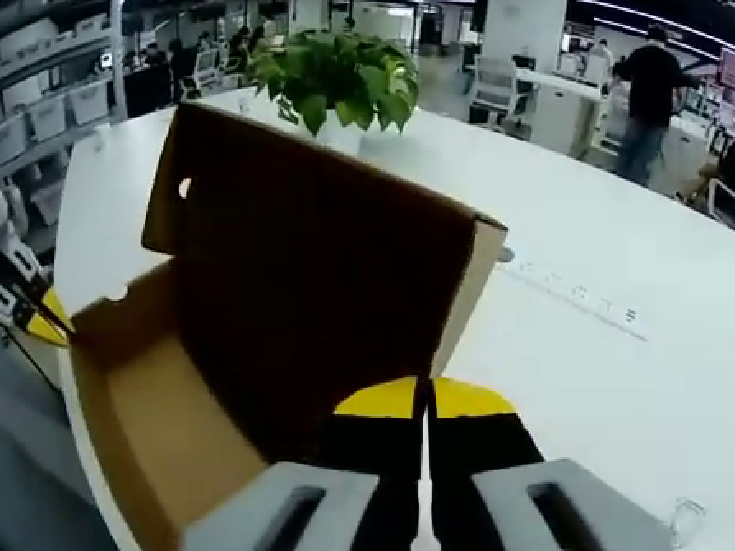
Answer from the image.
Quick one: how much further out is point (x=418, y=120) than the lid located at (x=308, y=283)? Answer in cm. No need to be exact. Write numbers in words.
eighty-one centimetres
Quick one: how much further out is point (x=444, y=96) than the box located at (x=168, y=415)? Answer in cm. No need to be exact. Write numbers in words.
three hundred sixty-five centimetres
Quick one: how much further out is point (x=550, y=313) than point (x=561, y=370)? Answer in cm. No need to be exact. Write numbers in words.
seven centimetres
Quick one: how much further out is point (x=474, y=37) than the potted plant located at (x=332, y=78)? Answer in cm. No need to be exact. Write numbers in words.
four hundred centimetres
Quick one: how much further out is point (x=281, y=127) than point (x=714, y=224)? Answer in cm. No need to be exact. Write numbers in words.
forty-two centimetres
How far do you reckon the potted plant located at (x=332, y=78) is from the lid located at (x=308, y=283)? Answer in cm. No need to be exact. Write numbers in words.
fifty-three centimetres
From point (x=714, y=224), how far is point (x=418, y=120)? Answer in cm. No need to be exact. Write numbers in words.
ninety-six centimetres
